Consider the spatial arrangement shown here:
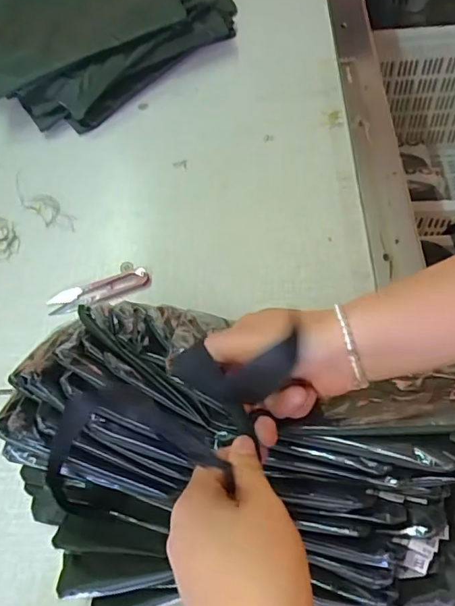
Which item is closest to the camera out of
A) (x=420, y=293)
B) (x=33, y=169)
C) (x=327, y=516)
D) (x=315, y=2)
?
(x=420, y=293)

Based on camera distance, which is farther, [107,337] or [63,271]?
[63,271]

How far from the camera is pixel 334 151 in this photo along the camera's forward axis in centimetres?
58.8

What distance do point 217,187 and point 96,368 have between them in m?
0.281

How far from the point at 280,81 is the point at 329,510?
1.678ft

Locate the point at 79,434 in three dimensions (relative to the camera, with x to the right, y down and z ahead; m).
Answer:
(-0.103, 0.092, 0.364)

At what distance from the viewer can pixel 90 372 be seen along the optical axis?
14.48 inches

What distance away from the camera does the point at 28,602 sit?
0.408m

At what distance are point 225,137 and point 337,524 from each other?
44.2 cm

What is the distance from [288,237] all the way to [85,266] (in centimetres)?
21.5

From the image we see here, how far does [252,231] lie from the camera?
1.790 ft

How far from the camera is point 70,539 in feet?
1.204

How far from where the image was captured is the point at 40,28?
0.642m

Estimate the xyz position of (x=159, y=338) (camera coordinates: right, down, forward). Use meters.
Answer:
(-0.052, 0.027, 0.394)

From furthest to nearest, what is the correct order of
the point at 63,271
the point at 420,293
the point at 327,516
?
the point at 63,271 > the point at 327,516 > the point at 420,293

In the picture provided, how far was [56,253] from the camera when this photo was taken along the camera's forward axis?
55.0cm

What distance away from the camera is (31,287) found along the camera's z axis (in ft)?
1.748

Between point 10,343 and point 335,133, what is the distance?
1.392ft

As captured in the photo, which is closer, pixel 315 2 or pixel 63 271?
pixel 63 271

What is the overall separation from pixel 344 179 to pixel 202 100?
20.8 cm

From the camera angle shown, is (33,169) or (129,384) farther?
(33,169)

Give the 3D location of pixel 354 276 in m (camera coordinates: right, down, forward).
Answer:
(0.123, -0.026, 0.498)

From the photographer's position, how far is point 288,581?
8.77 inches
